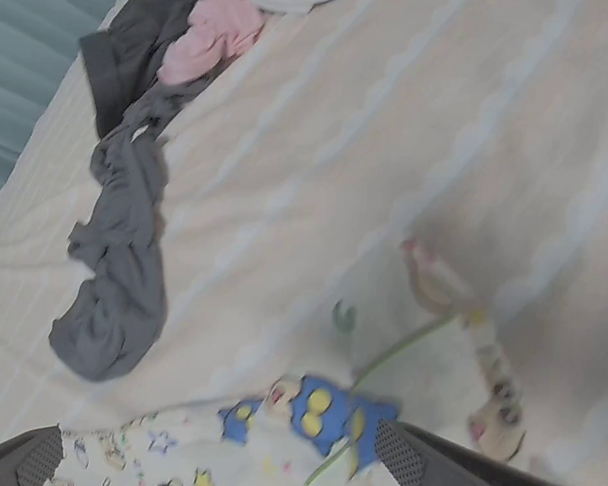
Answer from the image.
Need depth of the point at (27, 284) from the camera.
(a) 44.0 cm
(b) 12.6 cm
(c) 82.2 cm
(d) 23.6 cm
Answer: a
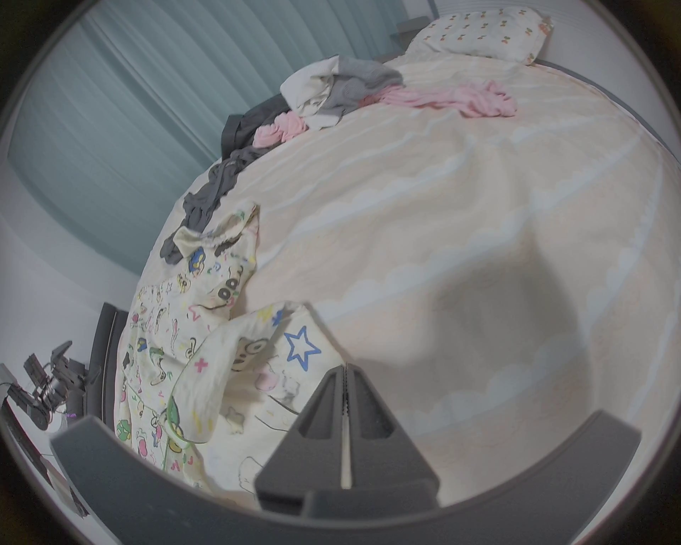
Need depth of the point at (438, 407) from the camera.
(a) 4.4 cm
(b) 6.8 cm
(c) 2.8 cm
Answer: b
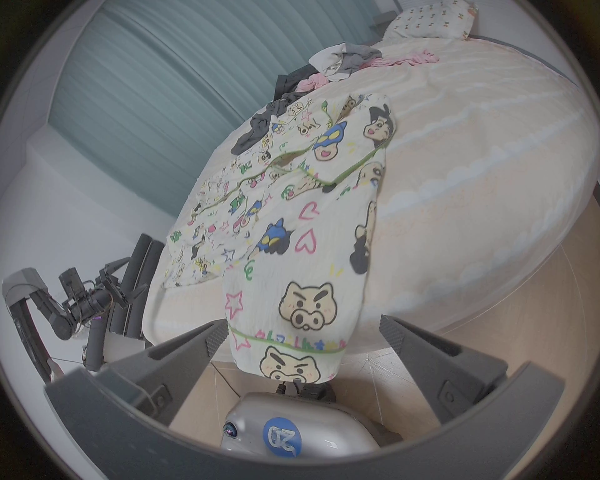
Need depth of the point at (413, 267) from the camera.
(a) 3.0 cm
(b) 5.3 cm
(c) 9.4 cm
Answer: c
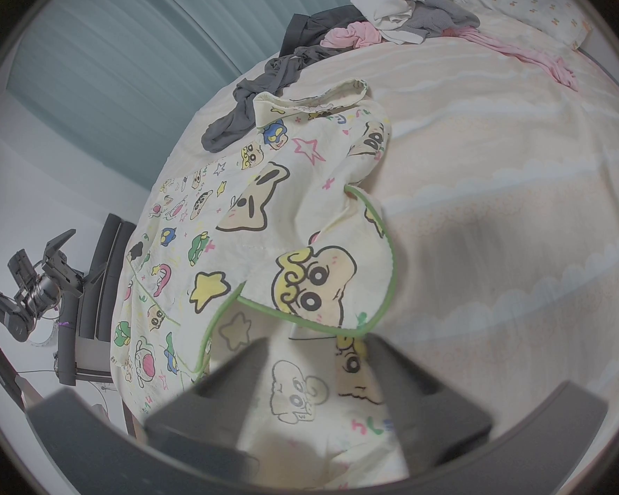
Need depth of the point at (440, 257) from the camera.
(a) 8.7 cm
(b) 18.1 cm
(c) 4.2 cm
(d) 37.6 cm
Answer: a
